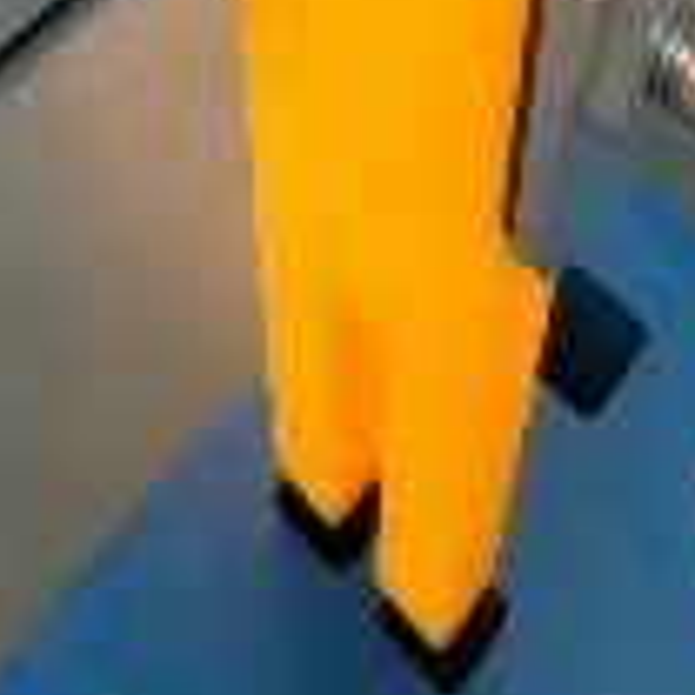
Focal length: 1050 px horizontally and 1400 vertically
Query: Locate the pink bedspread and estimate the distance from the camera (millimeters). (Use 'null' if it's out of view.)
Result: null
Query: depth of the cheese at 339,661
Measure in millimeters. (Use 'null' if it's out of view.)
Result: null
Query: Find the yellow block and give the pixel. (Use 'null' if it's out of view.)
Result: 397,150
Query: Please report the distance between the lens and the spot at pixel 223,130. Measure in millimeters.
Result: 361mm
